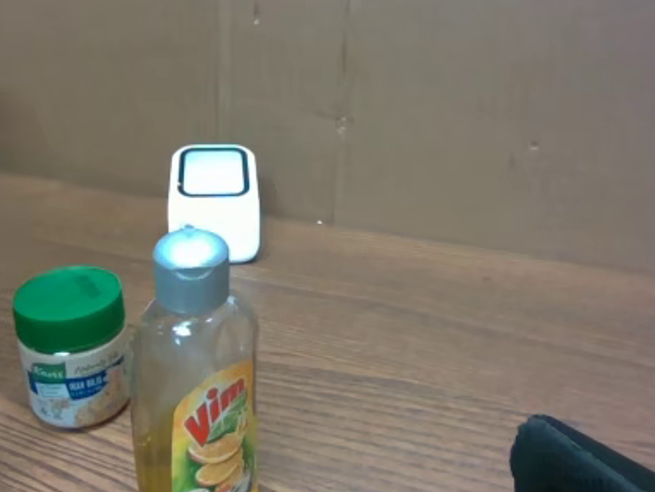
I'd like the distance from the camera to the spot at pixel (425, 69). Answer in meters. ~0.569 meters
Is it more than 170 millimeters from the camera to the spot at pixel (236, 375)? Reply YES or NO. YES
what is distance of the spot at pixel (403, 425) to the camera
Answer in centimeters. ~37.0 centimeters
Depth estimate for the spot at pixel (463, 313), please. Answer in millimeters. ~503 millimeters
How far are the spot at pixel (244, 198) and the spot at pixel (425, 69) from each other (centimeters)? ~22.1 centimeters
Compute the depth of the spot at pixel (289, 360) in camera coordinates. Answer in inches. ~16.6 inches
